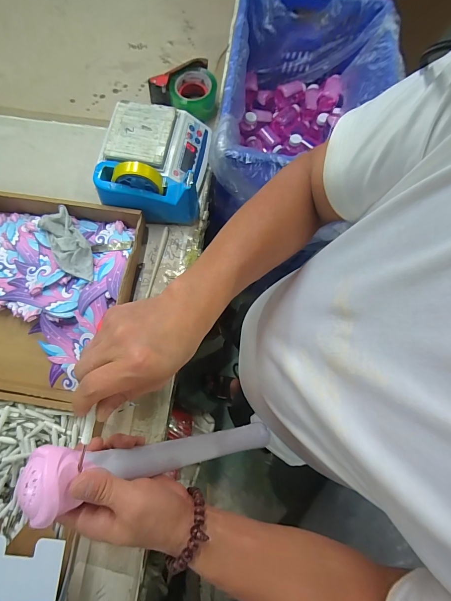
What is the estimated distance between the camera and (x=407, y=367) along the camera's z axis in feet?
0.697

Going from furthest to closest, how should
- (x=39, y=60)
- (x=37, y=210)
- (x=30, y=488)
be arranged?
(x=39, y=60), (x=37, y=210), (x=30, y=488)

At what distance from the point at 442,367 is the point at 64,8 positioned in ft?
4.015

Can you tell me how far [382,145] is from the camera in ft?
0.802

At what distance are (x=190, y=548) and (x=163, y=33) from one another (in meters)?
1.091

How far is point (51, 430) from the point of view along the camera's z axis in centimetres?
46.4

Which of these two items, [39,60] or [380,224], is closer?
[380,224]

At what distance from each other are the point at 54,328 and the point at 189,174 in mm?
384

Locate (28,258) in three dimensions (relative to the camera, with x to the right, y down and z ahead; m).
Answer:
(-0.405, -0.086, 0.545)

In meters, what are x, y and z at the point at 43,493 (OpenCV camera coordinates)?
(-0.135, 0.141, 0.194)

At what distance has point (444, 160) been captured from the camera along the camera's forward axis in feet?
0.689

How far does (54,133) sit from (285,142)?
639 mm

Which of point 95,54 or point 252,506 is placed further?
point 252,506

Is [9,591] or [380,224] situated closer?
[380,224]

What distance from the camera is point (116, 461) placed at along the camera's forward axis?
0.248 metres

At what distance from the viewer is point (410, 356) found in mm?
212

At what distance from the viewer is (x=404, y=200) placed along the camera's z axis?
224 millimetres

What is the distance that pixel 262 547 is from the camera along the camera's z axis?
0.269 meters

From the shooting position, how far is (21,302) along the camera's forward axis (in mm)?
509

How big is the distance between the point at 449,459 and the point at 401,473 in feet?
0.111

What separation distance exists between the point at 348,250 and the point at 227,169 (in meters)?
0.412

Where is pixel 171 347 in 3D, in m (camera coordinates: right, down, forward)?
(-0.045, 0.036, 0.222)

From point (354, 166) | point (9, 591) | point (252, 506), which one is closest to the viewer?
point (354, 166)
